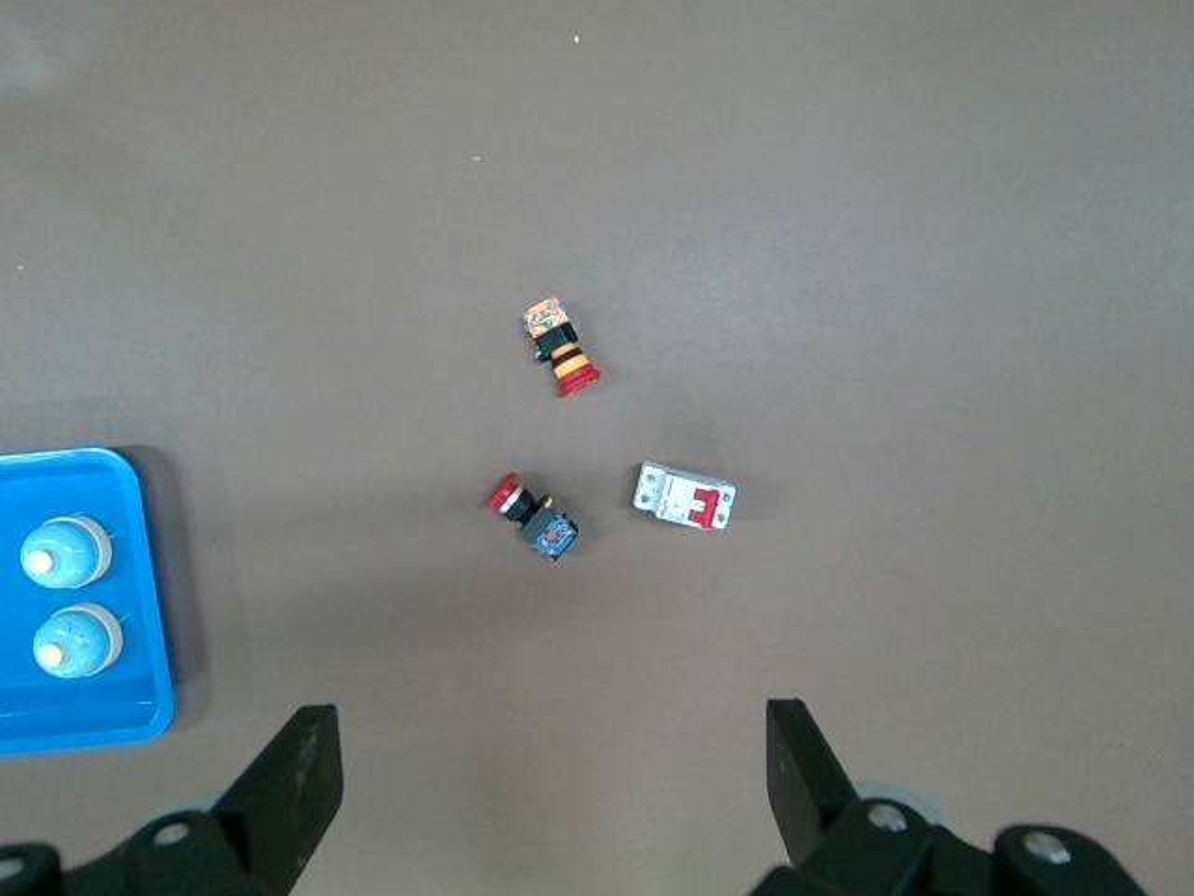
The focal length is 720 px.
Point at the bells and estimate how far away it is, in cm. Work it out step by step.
Pixel: (62, 555)
Edges: (67, 516), (67, 588)
Size in the image = 588 - 516 = 72 px
Actual size ≈ 6.2 cm
Depth = focal length * actual size / size in the image = 720 * 6.2 / 72 = 62.0 cm
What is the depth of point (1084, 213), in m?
0.605
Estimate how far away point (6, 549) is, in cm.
64.2
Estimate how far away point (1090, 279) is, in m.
0.610
